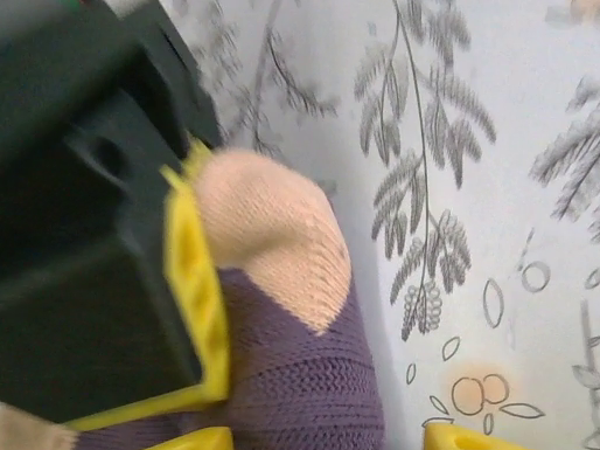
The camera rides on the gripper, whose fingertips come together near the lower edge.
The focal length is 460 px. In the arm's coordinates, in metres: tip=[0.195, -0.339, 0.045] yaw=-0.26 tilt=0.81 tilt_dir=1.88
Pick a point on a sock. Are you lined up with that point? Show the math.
Sock: at (302, 434)
Going straight down, the gripper lands at: (327, 447)
Offset right in the image ≈ -0.004 m
Offset up in the image ≈ 0.003 m
Image right, in the arm's axes = (cos(yaw), sin(yaw)) = (cos(-0.26), sin(-0.26)) = (0.966, -0.257)
Image up, in the arm's axes = (-sin(yaw), cos(yaw)) = (0.257, 0.966)
Move = offset right × image right + offset up × image up = -0.004 × (0.966, -0.257) + 0.003 × (0.257, 0.966) = (-0.003, 0.004) m
Target = tip + move = (0.195, -0.339) + (-0.003, 0.004) = (0.192, -0.335) m
Length of the move = √((-0.003)² + 0.004²) = 0.005 m
Lined up (within 0.02 m)? 0.005 < 0.02, so yes
